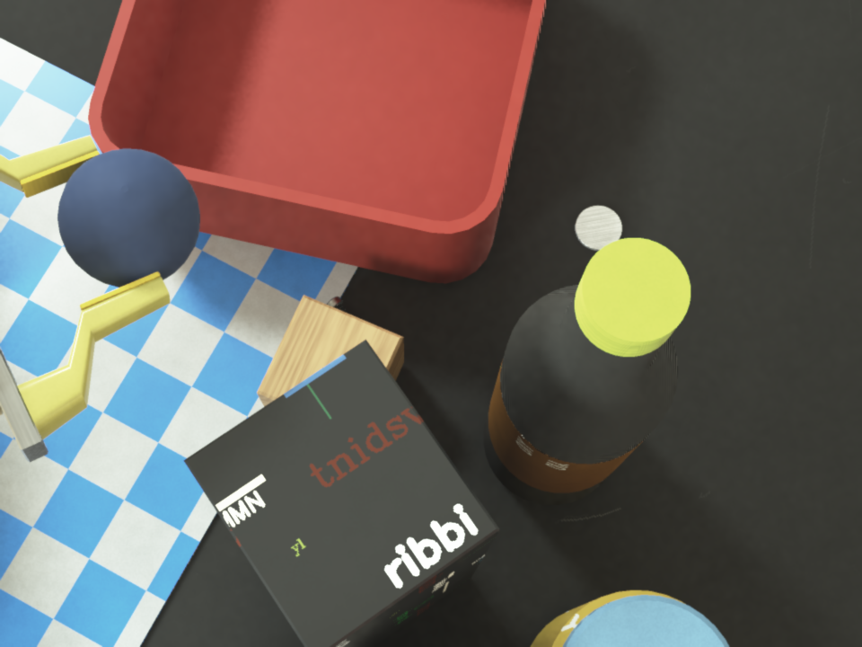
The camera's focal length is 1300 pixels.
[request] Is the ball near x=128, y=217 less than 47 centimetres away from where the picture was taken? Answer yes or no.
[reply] yes
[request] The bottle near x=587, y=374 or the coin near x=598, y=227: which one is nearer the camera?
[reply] bottle
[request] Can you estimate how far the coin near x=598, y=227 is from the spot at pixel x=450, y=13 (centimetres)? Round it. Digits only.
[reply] 13
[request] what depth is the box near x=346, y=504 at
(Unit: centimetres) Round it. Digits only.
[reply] 38
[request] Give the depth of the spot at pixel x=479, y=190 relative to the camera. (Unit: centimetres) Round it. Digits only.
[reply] 60
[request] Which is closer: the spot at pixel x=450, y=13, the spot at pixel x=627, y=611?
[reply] spot at pixel x=627, y=611
